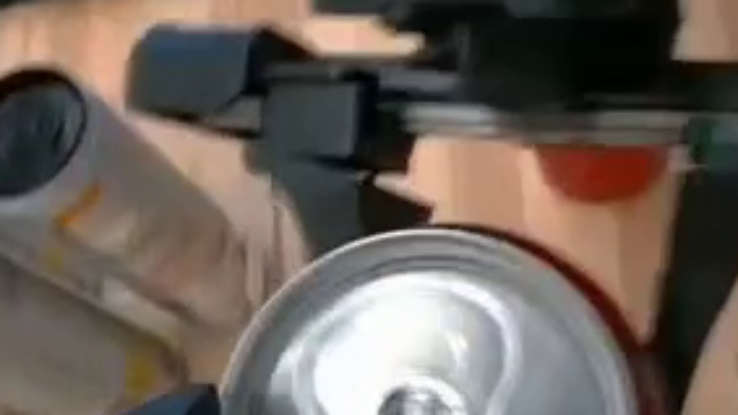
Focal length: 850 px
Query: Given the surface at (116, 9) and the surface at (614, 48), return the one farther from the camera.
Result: The surface at (116, 9).
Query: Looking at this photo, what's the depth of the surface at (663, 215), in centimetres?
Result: 39.5 cm.
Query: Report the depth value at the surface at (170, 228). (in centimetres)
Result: 36.0 cm.
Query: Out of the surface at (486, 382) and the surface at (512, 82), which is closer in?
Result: The surface at (486, 382).
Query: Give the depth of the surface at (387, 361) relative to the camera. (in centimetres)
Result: 11.5 cm.
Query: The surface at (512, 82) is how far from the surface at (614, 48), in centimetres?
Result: 2.3 cm.
